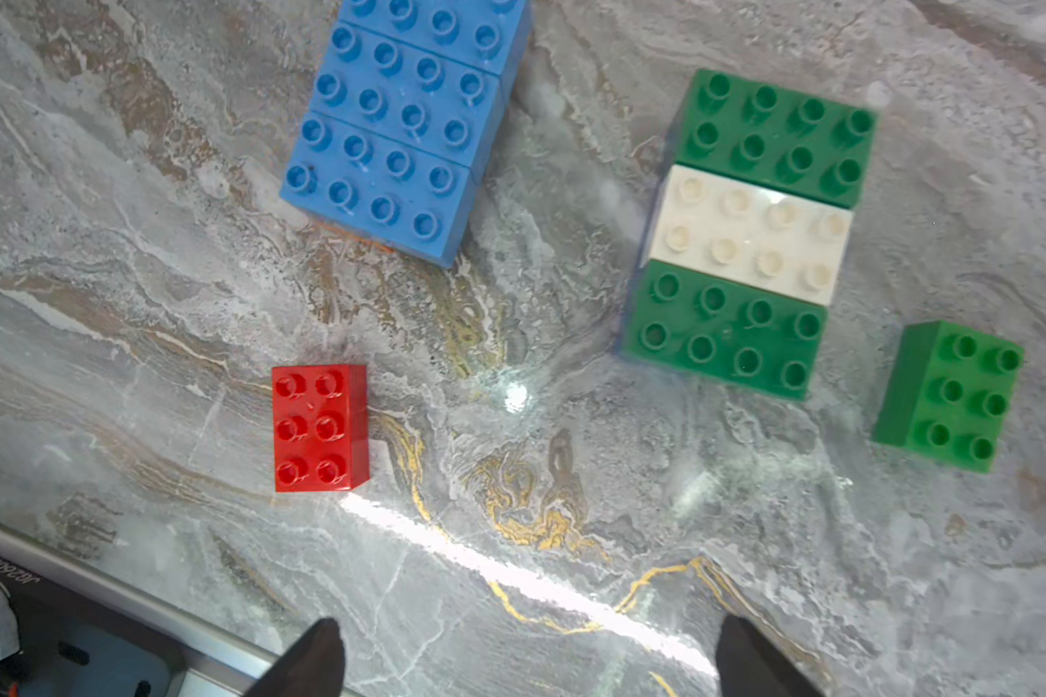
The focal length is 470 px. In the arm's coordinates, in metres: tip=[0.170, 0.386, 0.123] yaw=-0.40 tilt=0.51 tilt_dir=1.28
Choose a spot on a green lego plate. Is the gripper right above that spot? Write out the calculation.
Green lego plate: at (729, 330)
Where the gripper would land: (544, 514)
Gap right in the picture ≈ 0.064 m
Gap up in the picture ≈ 0.068 m
Picture right, in the arm's axes = (cos(yaw), sin(yaw)) = (cos(-0.40), sin(-0.40)) = (0.921, -0.389)
Picture up, in the arm's axes = (-sin(yaw), cos(yaw)) = (0.389, 0.921)
Move = gap right * picture right + gap up * picture up = 0.064 * (0.921, -0.389) + 0.068 * (0.389, 0.921) = (0.085, 0.038) m
Target = tip + move = (0.170, 0.386) + (0.085, 0.038) = (0.255, 0.424) m
Length of the move = sqrt(0.085^2 + 0.038^2) = 0.093 m
Lined up (within 0.02 m)? 0.093 >= 0.02, so no
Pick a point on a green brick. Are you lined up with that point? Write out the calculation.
Green brick: at (953, 377)
Where the gripper would land: (544, 514)
Gap right in the picture ≈ 0.153 m
Gap up in the picture ≈ 0.055 m
Picture right, in the arm's axes = (cos(yaw), sin(yaw)) = (cos(-0.40), sin(-0.40)) = (0.921, -0.389)
Picture up, in the arm's axes = (-sin(yaw), cos(yaw)) = (0.389, 0.921)
Move = gap right * picture right + gap up * picture up = 0.153 * (0.921, -0.389) + 0.055 * (0.389, 0.921) = (0.162, -0.009) m
Target = tip + move = (0.170, 0.386) + (0.162, -0.009) = (0.332, 0.377) m
Length of the move = sqrt(0.162^2 + (-0.009)^2) = 0.162 m
Lined up (within 0.02 m)? 0.162 >= 0.02, so no
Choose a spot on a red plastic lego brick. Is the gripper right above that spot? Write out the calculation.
Red plastic lego brick: at (321, 460)
Where the gripper would land: (544, 514)
Gap right in the picture ≈ -0.087 m
Gap up in the picture ≈ 0.023 m
Picture right, in the arm's axes = (cos(yaw), sin(yaw)) = (cos(-0.40), sin(-0.40)) = (0.921, -0.389)
Picture up, in the arm's axes = (-sin(yaw), cos(yaw)) = (0.389, 0.921)
Move = gap right * picture right + gap up * picture up = -0.087 * (0.921, -0.389) + 0.023 * (0.389, 0.921) = (-0.071, 0.055) m
Target = tip + move = (0.170, 0.386) + (-0.071, 0.055) = (0.099, 0.441) m
Length of the move = sqrt((-0.071)^2 + 0.055^2) = 0.090 m
Lined up (within 0.02 m)? 0.090 >= 0.02, so no
